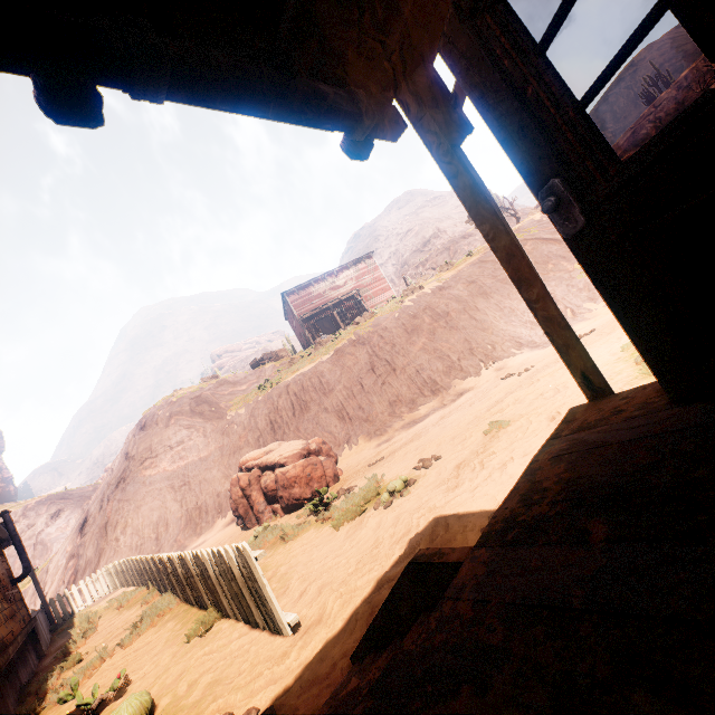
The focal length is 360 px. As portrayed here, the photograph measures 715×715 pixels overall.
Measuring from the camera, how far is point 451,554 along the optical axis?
166 centimetres

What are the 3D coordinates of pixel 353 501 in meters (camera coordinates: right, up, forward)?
(-0.07, -2.68, 6.68)

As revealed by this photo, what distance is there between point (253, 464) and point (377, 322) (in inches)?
417

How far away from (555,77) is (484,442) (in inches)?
222

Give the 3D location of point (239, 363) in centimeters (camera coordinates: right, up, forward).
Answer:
(-2221, -116, 6738)

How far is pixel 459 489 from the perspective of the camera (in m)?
4.82

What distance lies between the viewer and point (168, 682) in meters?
4.17

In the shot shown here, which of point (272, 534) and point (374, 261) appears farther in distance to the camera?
point (374, 261)

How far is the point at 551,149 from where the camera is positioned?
163 cm

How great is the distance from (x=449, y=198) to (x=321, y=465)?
72.7 meters

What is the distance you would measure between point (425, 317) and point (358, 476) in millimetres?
10353

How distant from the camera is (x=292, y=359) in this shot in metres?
24.9

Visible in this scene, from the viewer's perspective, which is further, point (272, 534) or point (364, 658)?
point (272, 534)

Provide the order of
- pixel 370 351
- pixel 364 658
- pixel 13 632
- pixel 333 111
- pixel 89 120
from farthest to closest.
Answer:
1. pixel 370 351
2. pixel 13 632
3. pixel 364 658
4. pixel 333 111
5. pixel 89 120

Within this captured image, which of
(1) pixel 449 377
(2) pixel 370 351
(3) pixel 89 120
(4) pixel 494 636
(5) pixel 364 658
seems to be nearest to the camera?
(4) pixel 494 636

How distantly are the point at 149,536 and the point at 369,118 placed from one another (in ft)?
63.9

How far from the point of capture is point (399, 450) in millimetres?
9812

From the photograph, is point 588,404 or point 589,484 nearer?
point 589,484

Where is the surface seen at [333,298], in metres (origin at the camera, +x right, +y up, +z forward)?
(-2.38, 5.80, 35.38)

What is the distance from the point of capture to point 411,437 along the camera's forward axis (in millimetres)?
10945

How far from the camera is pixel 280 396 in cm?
1788

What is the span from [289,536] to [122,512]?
1601cm

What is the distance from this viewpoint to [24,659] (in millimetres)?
7883
